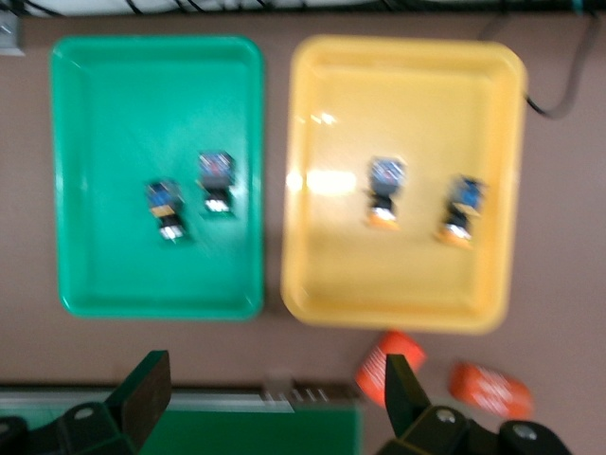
- Verify: width of the yellow tray at pixel (408, 293) > 16 cm? Answer in JSON.
- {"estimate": true}
- distance from the yellow tray at pixel (408, 293) to the green tray at pixel (115, 276)? Give it in cm. Answer in JSON.
- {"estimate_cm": 37.5}
- Find the depth of the buttons at pixel (166, 209). Give it in cm. Answer in JSON.
- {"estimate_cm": 42.4}
- What's the distance from my viewpoint to the yellow tray at pixel (408, 293)? Give it in cm. Answer in JSON.
- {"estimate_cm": 46.1}
